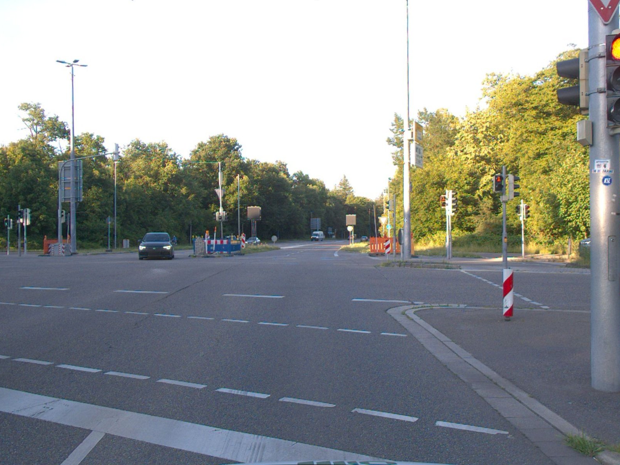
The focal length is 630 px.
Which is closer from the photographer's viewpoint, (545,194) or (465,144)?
(545,194)

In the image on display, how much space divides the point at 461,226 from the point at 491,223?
4964mm

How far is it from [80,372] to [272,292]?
8.07m

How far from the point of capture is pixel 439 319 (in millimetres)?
10441

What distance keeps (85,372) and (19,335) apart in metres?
2.93

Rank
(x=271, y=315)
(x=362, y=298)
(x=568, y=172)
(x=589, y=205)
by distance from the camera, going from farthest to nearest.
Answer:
1. (x=589, y=205)
2. (x=568, y=172)
3. (x=362, y=298)
4. (x=271, y=315)

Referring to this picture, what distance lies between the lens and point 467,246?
49.6 m

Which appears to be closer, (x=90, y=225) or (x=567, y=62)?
(x=567, y=62)

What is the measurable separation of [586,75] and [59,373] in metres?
6.14

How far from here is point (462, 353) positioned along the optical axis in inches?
308

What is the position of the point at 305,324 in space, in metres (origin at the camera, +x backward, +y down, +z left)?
(-9.90, 1.39, 0.06)

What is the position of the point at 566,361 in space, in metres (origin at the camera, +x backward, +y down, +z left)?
(-7.07, 1.39, -2.90)

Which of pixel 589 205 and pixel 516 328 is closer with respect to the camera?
pixel 516 328

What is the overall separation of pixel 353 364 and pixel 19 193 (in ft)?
215

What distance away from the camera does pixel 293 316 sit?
10.8m

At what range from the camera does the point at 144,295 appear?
566 inches

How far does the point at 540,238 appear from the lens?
4553 cm

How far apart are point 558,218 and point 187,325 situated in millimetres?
39437

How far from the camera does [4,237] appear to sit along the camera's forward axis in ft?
213

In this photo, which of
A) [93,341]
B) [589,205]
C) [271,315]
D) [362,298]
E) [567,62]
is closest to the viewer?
[567,62]

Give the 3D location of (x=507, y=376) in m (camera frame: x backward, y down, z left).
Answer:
(-6.54, 1.44, -2.06)

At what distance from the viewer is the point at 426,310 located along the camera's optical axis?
1173cm

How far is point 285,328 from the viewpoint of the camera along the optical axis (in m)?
9.45
